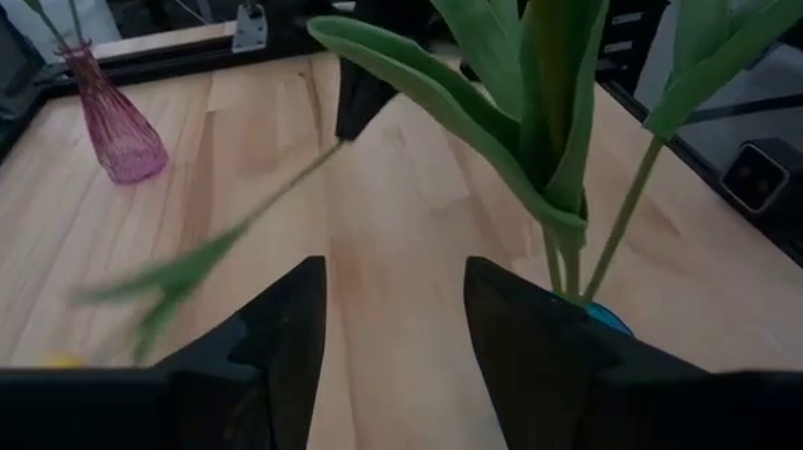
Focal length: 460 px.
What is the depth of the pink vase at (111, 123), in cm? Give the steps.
Physical size ≈ 14.5 cm
Opposite edges: (62, 49), (147, 177)
Size in the image = √((147 − 62)² + (177 − 49)²) = 154 px
Distance = focal length × physical size ÷ size in the image = 460 × 14.5 ÷ 154 = 43.3 cm
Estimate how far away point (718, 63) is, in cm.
15.3
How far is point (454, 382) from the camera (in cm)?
29.7
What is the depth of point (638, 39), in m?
0.719
